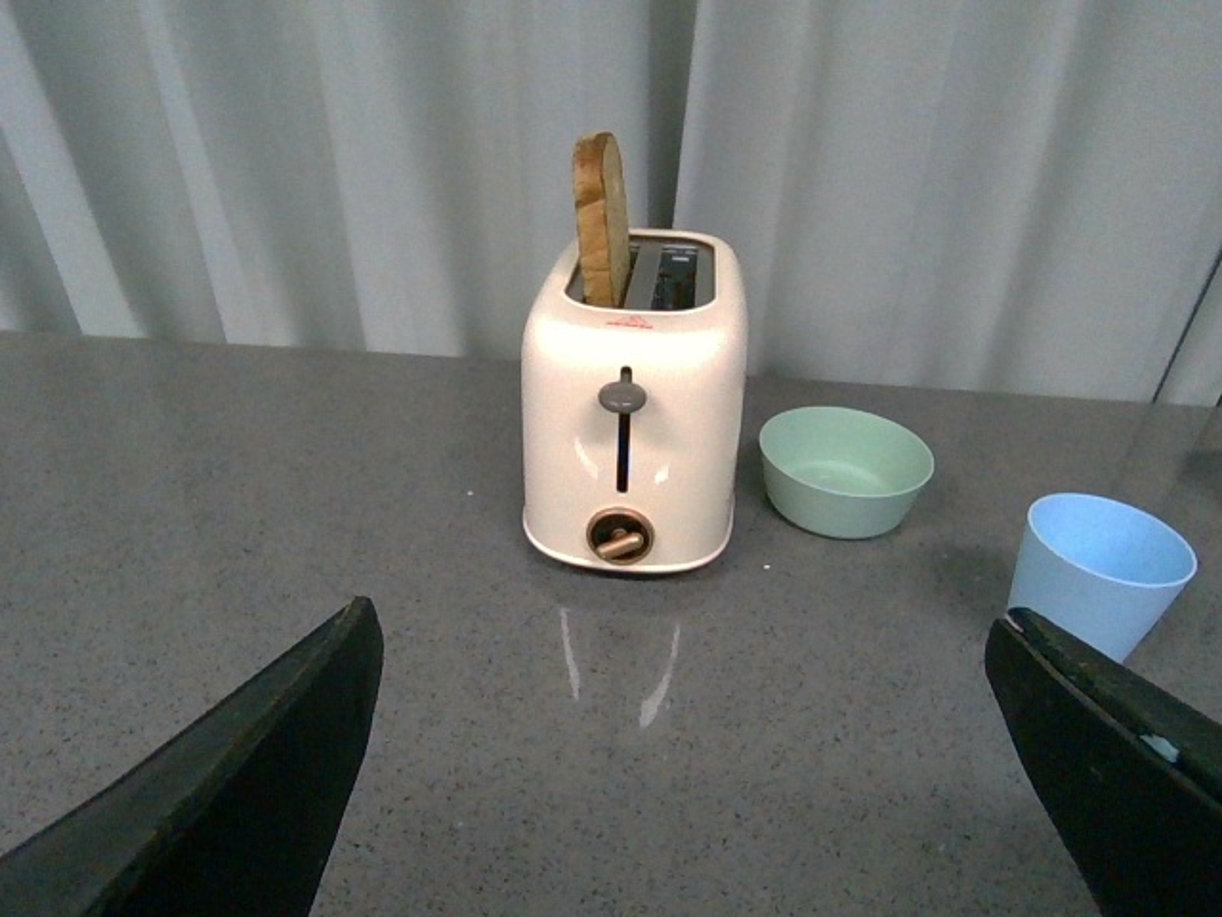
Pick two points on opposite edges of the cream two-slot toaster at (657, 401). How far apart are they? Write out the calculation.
True size ~ 12.0 cm
Opposite edges: (524, 401), (741, 401)
Size in the image = 741 - 524 = 217 px
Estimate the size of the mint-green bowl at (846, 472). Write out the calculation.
True size ~ 11.4 cm
Opposite edges: (764, 472), (932, 472)
Size in the image = 932 - 764 = 168 px
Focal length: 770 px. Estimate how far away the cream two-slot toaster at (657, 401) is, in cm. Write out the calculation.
Depth = focal length * true size / size in the image = 770 * 12.0 / 217 = 42.6 cm
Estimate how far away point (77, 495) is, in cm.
55.0
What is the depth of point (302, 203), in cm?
70.8
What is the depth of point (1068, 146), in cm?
60.5
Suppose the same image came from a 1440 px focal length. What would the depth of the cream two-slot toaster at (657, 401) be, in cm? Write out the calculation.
Depth = focal length * true size / size in the image = 1440 * 12.0 / 217 = 79.6 cm
